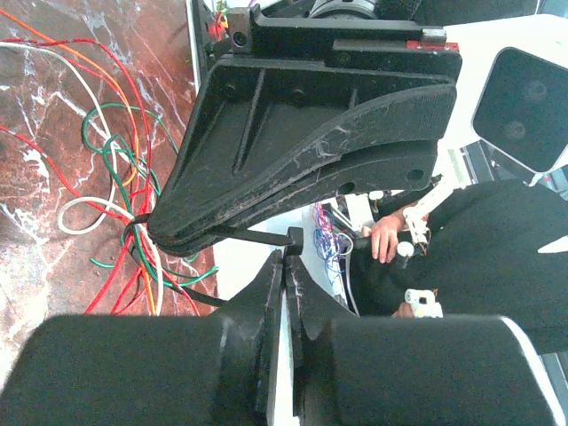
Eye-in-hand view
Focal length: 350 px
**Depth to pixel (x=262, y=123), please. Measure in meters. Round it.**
0.14

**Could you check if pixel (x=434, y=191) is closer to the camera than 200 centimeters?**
Yes

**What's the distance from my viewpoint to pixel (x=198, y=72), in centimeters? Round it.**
41

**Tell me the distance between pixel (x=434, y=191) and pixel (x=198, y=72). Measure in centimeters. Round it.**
84

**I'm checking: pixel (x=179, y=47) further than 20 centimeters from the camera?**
Yes

